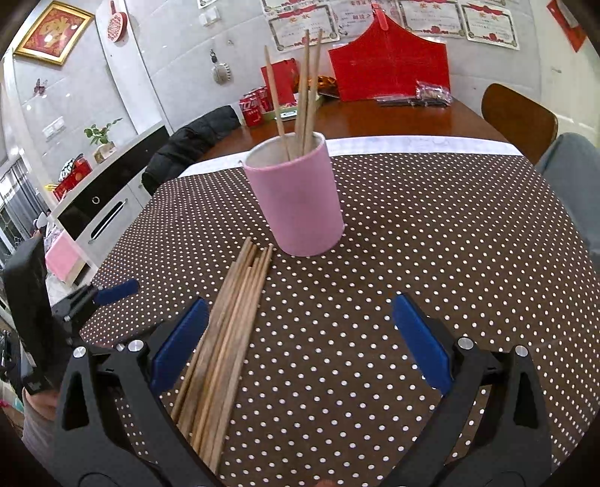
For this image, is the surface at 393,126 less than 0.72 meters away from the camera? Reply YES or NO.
YES

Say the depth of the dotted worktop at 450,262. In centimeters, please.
Its depth is about 19.0 centimeters.

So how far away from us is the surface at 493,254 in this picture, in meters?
Its depth is about 0.173 meters.

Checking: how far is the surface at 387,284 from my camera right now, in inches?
It's 7.7 inches away.

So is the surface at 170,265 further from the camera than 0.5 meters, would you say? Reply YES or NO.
NO

